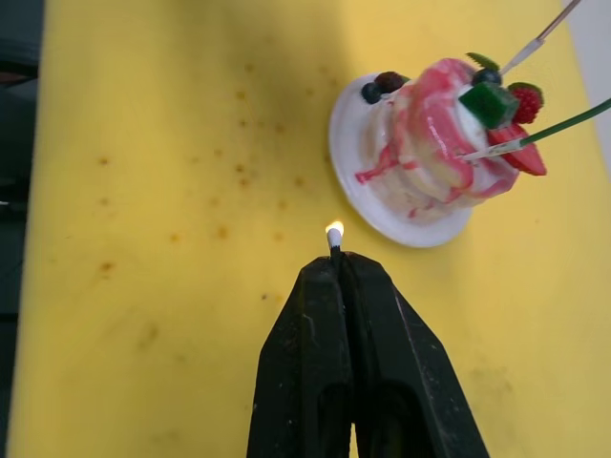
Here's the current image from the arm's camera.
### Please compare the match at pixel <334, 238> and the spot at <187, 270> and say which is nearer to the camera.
match at pixel <334, 238>

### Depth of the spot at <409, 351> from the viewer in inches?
2.5

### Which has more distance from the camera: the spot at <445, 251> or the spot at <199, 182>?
spot at <445, 251>

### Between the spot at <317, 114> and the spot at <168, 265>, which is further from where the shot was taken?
spot at <317, 114>

